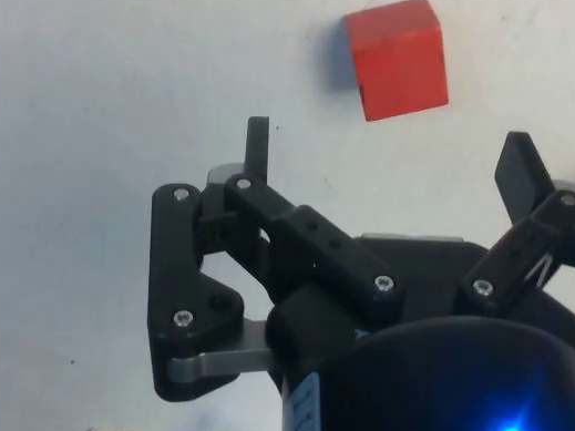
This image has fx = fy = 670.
- Estimate the distance from the camera to the cube near x=394, y=58.
- 37.2 cm
- What's the distance from my viewpoint to pixel x=194, y=47?
- 42.2 cm
- Tell me how far into the scene pixel x=353, y=30 sits, measured from the camera.
- 39.0 cm
- please estimate depth for pixel x=71, y=174
- 47.4 cm
- How far is pixel x=341, y=167 from me, looking through this camera?
- 47.0 cm
- Work out how far pixel x=123, y=237 is from the camera's viewpoint.
- 50.5 cm
- Say how far pixel x=91, y=135 is from the cube near x=394, y=58.
- 21.0 cm
